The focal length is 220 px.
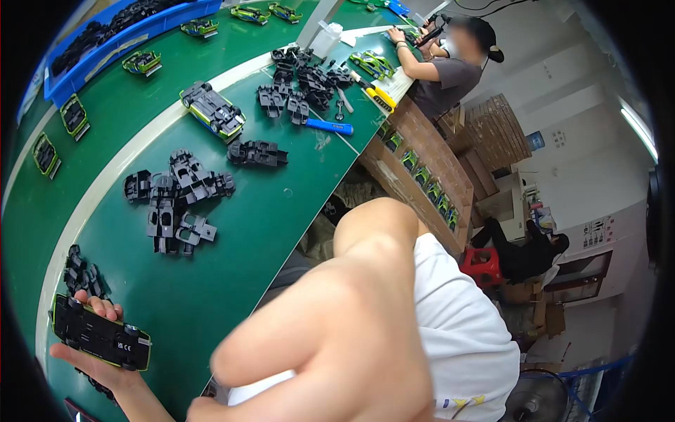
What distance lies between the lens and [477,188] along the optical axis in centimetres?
209.7

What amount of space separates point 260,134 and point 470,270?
211.6 cm

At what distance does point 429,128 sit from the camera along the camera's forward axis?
0.917 meters

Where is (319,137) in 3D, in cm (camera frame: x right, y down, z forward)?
(-2.3, -16.4, 41.1)

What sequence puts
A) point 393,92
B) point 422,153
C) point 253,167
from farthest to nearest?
point 422,153
point 393,92
point 253,167

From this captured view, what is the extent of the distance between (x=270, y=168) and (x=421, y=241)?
0.257 m

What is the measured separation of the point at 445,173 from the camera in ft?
2.874

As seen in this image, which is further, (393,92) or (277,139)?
(393,92)

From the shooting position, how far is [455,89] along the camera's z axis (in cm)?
73.3

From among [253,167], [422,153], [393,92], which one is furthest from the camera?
[422,153]

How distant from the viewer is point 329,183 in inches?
15.70

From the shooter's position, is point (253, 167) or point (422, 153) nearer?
point (253, 167)

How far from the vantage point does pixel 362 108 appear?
49.9 centimetres

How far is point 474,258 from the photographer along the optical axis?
1973mm

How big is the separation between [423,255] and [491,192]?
8.282 ft

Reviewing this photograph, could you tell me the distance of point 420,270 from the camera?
0.712 ft

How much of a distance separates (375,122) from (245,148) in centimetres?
35.0

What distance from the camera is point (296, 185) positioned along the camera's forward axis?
36.1 centimetres

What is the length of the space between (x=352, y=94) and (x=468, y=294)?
52.2 centimetres

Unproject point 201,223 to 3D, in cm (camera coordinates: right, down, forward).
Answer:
(-17.8, 0.7, 25.9)

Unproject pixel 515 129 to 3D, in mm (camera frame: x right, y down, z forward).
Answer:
(1783, -868, 1371)

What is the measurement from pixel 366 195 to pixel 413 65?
587mm
